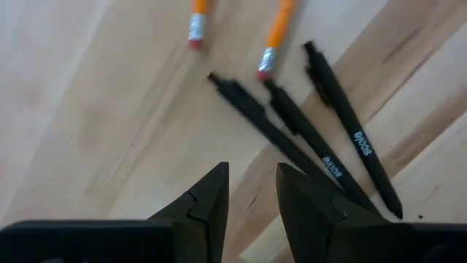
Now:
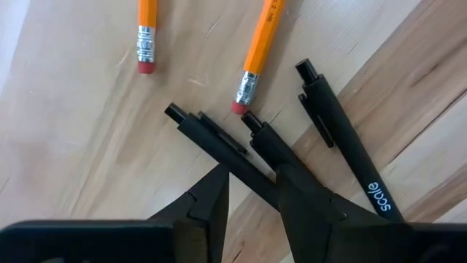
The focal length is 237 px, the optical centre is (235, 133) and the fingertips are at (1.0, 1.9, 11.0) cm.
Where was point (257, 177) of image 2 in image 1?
[274, 127]
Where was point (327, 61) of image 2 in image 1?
[326, 40]
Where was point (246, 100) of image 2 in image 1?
[267, 69]
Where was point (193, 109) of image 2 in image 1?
[228, 76]
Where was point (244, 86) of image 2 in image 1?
[267, 57]
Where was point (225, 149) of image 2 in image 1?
[250, 108]
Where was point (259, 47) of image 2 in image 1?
[278, 29]
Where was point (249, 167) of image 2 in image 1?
[267, 123]
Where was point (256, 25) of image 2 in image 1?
[276, 13]
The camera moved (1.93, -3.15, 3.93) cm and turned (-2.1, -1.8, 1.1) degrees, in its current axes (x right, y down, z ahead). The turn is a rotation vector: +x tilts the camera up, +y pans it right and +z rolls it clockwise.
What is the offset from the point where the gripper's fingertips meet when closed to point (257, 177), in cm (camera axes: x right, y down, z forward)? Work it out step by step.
In image 1: (274, 127)
Lens distortion: small
Without the rotation = (274, 127) rotated by (2.1, 1.8, -1.1) degrees = (282, 117)
Disparity in y = 117 - 177 = -60 px
Pixels from centre = 117 - 133 = -16 px
Depth = (focal length · move down - pixels from centre · move ahead) / disparity = (237 · (-3.15) - (-16) · 3.93) / (-60) = (-746.55 - (-62.88)) / (-60) = -683.67 / (-60) = 11.4 cm
Right of the camera = (x - centre x) · depth / focal length = (257 - 235) · 11.4 / 237 = 1.1 cm
Down from the camera = (y - centre y) · depth / focal length = (177 - 133) · 11.4 / 237 = 2.1 cm
Offset = (right, down, depth) - fingertips = (1.1, 2.1, 11.4) - (1.0, 1.9, 11.0) = (0.1, 0.2, 0.4) cm
Between the fingers? yes
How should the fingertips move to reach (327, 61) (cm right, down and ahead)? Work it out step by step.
In image 1: (326, 40)
Lens distortion: small
Without the rotation = (326, 40) rotated by (2.1, 1.8, -1.1) degrees = (334, 27)
Disparity in y = 27 - 61 = -34 px
Pixels from centre = 27 - 133 = -106 px
Depth = (focal length · move down - pixels from centre · move ahead) / disparity = (237 · (-3.15) - (-106) · 3.93) / (-34) = (-746.55 - (-416.58)) / (-34) = -329.97 / (-34) = 9.7 cm
Right of the camera = (x - centre x) · depth / focal length = (327 - 235) · 9.7 / 237 = 3.8 cm
Down from the camera = (y - centre y) · depth / focal length = (61 - 133) · 9.7 / 237 = -2.9 cm
Offset = (right, down, depth) - fingertips = (3.8, -2.9, 9.7) - (1.0, 1.9, 11.0) = (2.8, -4.8, -1.3) cm
Between the fingers? no
